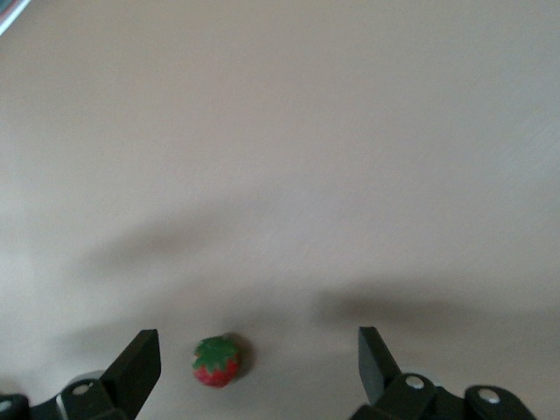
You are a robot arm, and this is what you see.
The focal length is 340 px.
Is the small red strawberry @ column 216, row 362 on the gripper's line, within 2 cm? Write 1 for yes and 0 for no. 0
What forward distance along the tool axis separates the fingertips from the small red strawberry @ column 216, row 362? 0.061 m
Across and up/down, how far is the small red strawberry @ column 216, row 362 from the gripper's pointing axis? 0.033 m left and 0.051 m down
